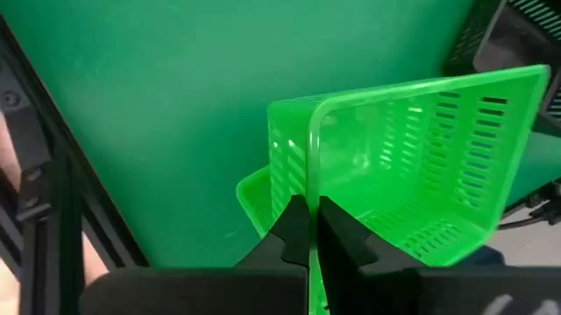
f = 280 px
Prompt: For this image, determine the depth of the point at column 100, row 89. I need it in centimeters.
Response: 21.0 centimeters

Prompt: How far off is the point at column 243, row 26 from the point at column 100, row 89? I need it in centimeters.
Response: 11.8 centimeters

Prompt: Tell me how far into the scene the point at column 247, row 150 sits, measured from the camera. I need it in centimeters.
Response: 24.1 centimeters

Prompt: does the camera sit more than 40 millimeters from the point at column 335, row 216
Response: yes

